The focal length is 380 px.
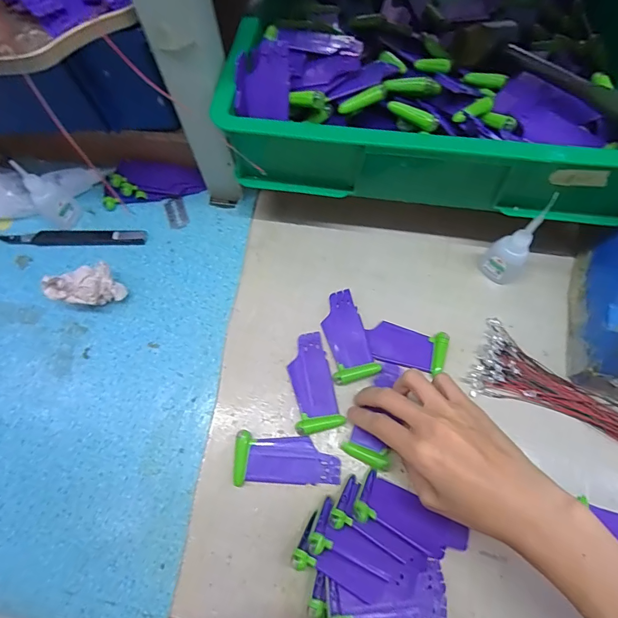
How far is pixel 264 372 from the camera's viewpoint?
1.196 ft

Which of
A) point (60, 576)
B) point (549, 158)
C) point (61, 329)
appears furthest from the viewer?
point (61, 329)

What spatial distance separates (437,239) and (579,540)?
278 millimetres

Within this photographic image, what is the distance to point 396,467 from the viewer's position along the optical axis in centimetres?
32.8

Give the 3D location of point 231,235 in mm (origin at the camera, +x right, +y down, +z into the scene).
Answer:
(-84, -80, 419)

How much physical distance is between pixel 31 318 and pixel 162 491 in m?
0.224

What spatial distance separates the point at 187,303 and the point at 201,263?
0.155 ft

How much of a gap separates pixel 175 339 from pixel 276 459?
15.1cm

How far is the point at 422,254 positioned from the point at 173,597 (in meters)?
0.374

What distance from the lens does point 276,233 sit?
41.7 centimetres

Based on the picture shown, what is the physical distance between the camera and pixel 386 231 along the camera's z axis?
41.4 cm

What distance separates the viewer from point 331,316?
379mm

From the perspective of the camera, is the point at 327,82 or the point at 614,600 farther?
the point at 327,82

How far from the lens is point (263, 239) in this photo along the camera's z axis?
0.416m

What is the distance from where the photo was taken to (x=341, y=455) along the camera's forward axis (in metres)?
0.335

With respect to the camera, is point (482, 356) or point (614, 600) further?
point (482, 356)

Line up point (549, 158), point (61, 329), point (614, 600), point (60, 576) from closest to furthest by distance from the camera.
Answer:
point (614, 600)
point (549, 158)
point (60, 576)
point (61, 329)

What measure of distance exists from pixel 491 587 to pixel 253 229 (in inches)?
15.07

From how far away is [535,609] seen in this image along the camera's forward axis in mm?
285

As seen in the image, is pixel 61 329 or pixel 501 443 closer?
pixel 501 443

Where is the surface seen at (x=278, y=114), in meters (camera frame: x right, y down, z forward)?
(-0.026, -0.164, 0.323)

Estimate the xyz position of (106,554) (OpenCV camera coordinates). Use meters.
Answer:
(-0.162, 0.197, 0.308)

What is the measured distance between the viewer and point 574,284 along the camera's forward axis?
0.377 meters
